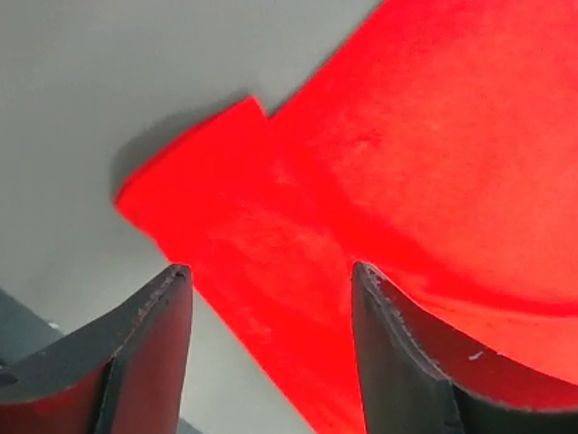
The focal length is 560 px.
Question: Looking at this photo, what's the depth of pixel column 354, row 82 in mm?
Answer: It's roughly 334 mm from the lens.

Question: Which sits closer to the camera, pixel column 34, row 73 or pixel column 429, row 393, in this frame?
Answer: That would be pixel column 429, row 393.

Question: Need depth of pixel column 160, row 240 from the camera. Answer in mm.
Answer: About 303 mm from the camera.

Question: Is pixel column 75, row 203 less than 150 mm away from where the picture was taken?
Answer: No

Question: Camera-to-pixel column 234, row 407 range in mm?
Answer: Close to 351 mm.

